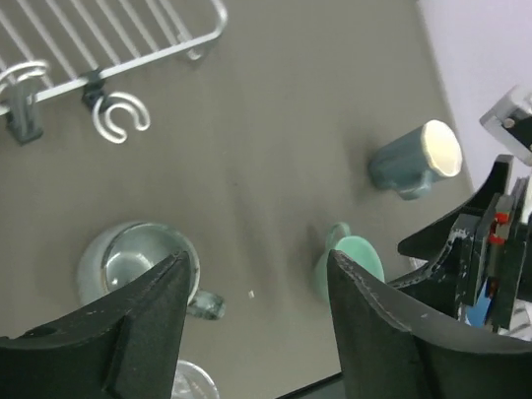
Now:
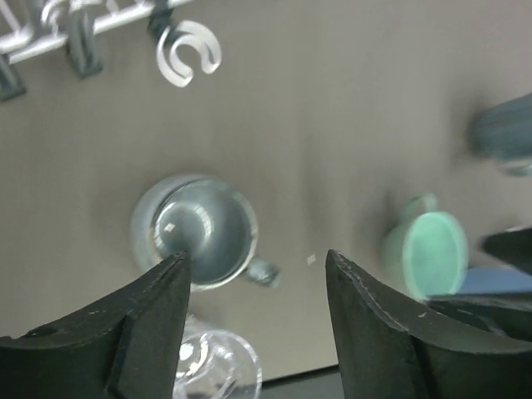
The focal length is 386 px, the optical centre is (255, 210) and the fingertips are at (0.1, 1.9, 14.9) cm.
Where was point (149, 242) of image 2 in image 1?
[100, 284]
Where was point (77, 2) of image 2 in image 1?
[22, 76]
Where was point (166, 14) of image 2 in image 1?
[97, 87]
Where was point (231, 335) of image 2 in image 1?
[191, 366]
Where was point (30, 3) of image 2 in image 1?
out of view
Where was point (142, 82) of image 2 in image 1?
[77, 145]
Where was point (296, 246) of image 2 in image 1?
[236, 280]
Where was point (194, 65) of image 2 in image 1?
[127, 126]
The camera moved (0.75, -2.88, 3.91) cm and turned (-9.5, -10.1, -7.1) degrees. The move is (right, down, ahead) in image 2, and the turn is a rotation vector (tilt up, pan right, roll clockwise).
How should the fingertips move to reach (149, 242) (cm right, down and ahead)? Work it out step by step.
Same point in image 1: (100, 284)
Lens distortion: small
Corrected for the turn = (100, 284) rotated by (9.5, 10.1, 7.1) degrees = (173, 203)
Shift in y = 203 - 242 = -39 px
Pixels from centre = 203 - 210 = -7 px
Depth = (focal length × move down - pixels from centre × move ahead) / shift = (386 × (-2.88) - (-7) × 3.91) / (-39) = (-1111.68 - (-27.37)) / (-39) = -1084.31 / (-39) = 27.8 cm
Right of the camera = (x - centre x) × depth / focal length = (149 - 255) × 27.8 / 386 = -7.6 cm
Down from the camera = (y - centre y) × depth / focal length = (242 - 210) × 27.8 / 386 = 2.3 cm
Offset = (right, down, depth) - fingertips = (-7.6, 2.3, 27.8) - (0.1, 1.9, 14.9) = (-7.7, 0.4, 12.9) cm
Would closing now pinch that exact spot? no
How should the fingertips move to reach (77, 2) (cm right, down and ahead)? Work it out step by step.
Same point in image 1: (22, 76)
Lens distortion: small
Corrected for the turn = (22, 76) rotated by (9.5, 10.1, 7.1) degrees = (114, -10)
Shift in x = 114 - 77 = 37 px
Pixels from centre = 114 - 255 = -141 px
Depth = (focal length × move right - pixels from centre × move ahead) / shift = (386 × 0.75 - (-141) × 3.91) / 37 = (289.5 - (-551.31)) / 37 = 840.81 / 37 = 22.7 cm
Right of the camera ≈ -10.6 cm
Down from the camera ≈ -12.4 cm
Offset = (right, down, depth) - fingertips = (-10.6, -12.4, 22.7) - (0.1, 1.9, 14.9) = (-10.7, -14.3, 7.8) cm
Would closing now pinch that exact spot? no
